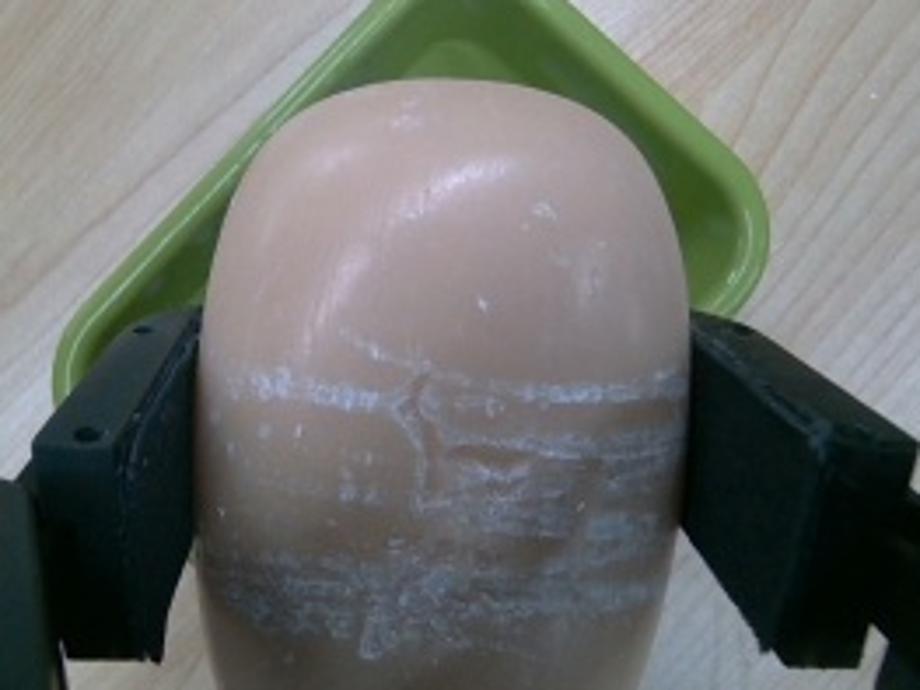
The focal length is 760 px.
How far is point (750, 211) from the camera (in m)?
0.147
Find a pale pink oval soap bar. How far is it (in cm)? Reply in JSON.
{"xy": [442, 355], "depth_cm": 6.8}
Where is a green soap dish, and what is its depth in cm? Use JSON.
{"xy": [470, 19], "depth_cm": 16.1}
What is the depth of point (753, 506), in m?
0.073
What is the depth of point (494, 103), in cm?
7.7
